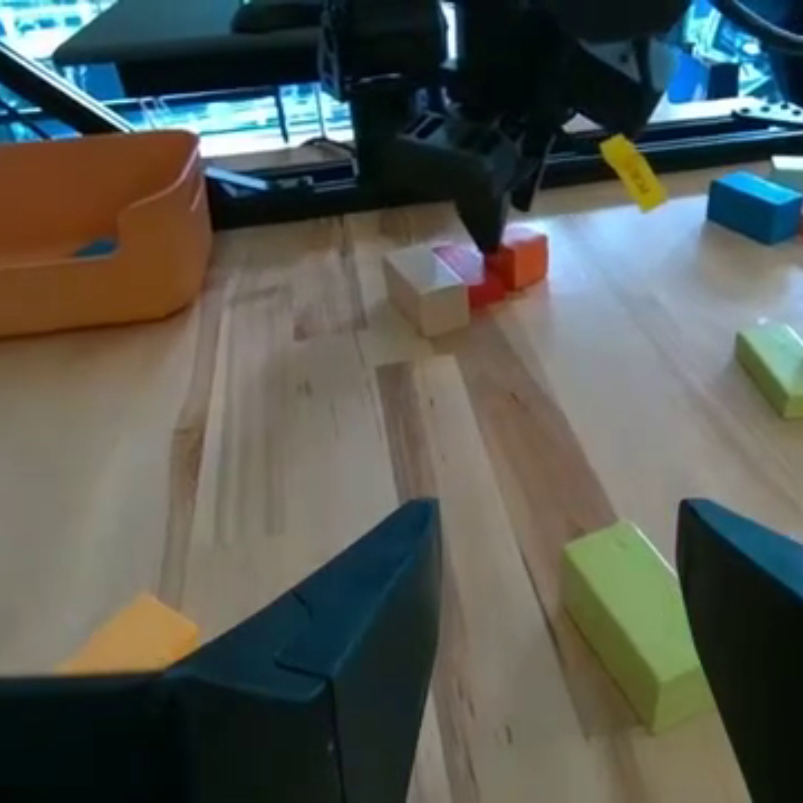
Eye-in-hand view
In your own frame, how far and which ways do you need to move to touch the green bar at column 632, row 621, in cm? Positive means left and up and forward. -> -3.0, -8.7, 9.1
